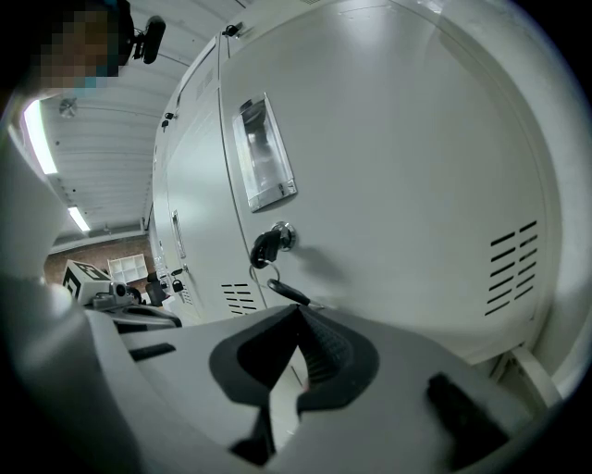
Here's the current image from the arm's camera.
closer: the spot at (238, 303) or the spot at (330, 196) = the spot at (330, 196)
the spot at (356, 285) vs the spot at (423, 206) farther = the spot at (356, 285)
the spot at (242, 290) range from camera = 0.167m
the spot at (363, 193) range from camera = 0.080m
the spot at (223, 136) camera distance = 0.148m
